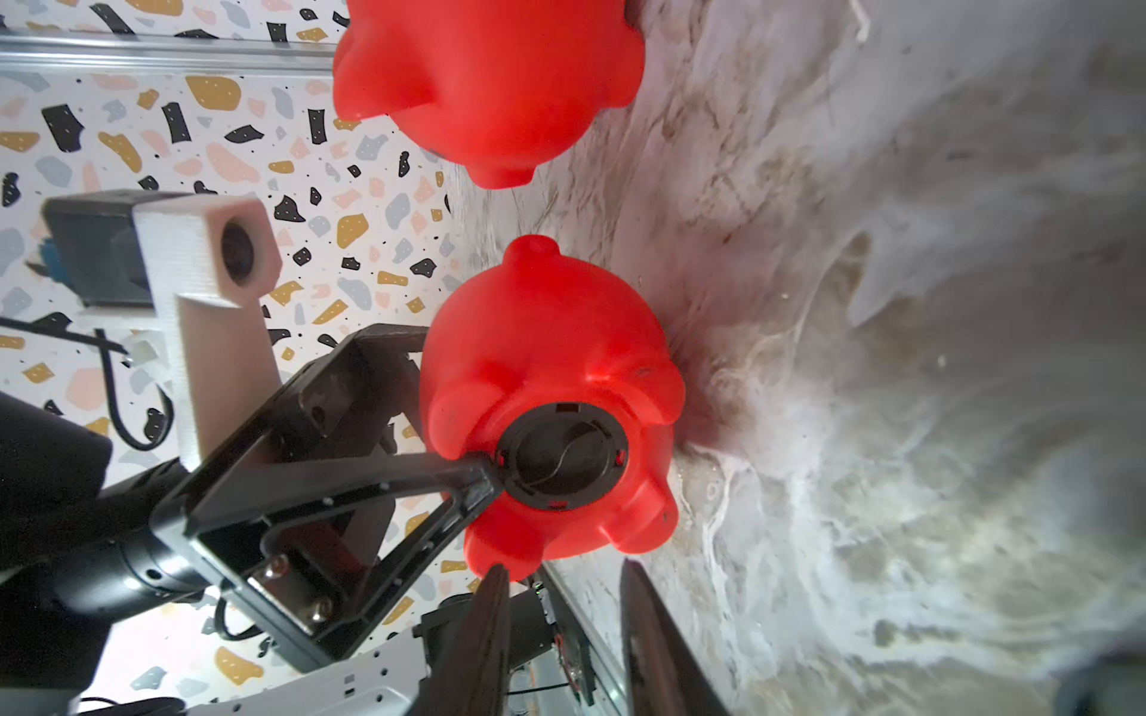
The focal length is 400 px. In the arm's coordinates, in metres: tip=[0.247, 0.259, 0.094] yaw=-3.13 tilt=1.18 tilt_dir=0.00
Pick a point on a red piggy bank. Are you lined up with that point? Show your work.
Red piggy bank: pixel (495, 78)
Spot straight below the gripper: (813, 488)
Gap right in the picture ≈ -0.089 m
Gap up in the picture ≈ 0.105 m
Picture right, in the arm's axes = (cos(yaw), sin(yaw)) = (cos(-3.13), sin(-3.13)) = (-1.000, -0.012)
Picture up, in the arm's axes = (-sin(yaw), cos(yaw)) = (0.012, -1.000)
Move = gap right × picture right + gap up × picture up = -0.089 × (-1.000, -0.012) + 0.105 × (0.012, -1.000) = (0.090, -0.104) m
Target = tip + move = (0.247, 0.259) + (0.090, -0.104) = (0.337, 0.155) m
Length of the move = √(0.090² + (-0.104)²) = 0.138 m
Lined up (within 0.02 m)? 0.138 ≥ 0.02, so no
